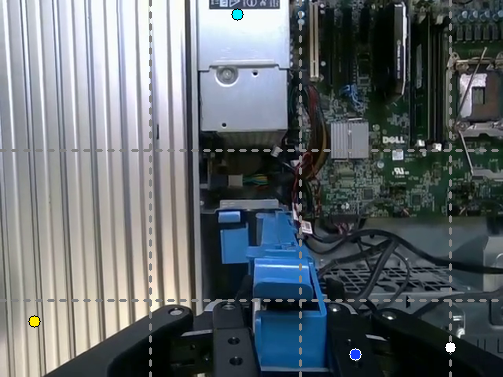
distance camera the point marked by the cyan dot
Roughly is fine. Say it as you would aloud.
two hundred seventeen millimetres
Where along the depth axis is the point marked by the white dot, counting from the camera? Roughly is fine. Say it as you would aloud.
eighty-six millimetres
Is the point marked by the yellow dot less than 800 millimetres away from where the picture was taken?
yes
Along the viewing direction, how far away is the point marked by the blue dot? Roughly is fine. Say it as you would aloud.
eighty-four millimetres
